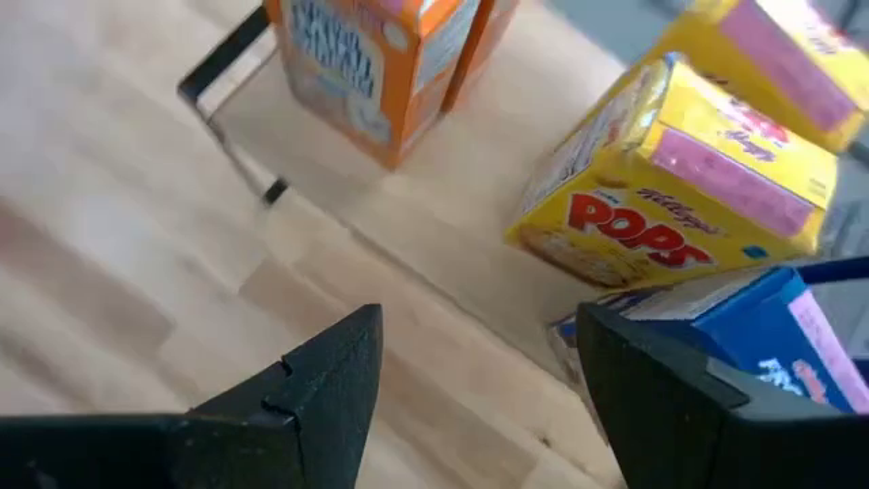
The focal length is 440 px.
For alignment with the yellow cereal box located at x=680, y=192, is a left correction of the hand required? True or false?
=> False
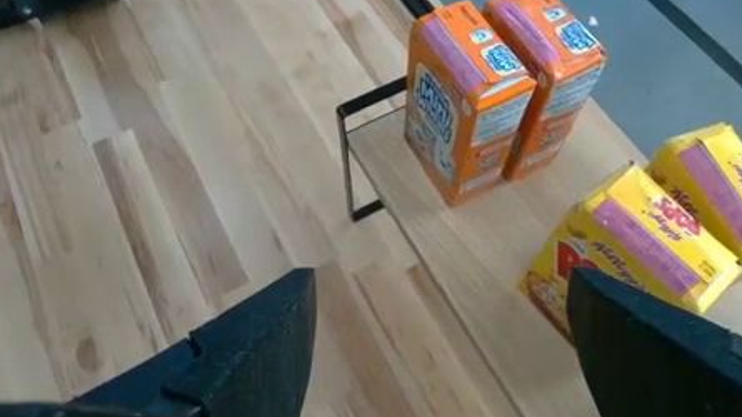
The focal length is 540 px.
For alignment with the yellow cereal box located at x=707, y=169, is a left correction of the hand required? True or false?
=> False
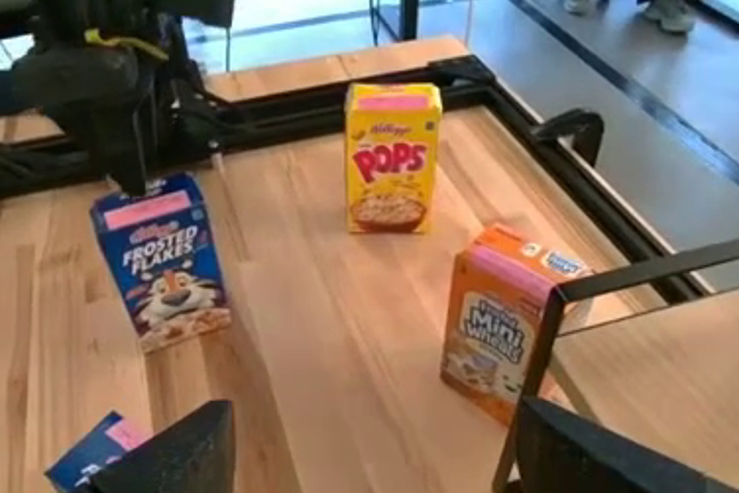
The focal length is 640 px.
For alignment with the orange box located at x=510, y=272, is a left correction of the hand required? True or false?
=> False
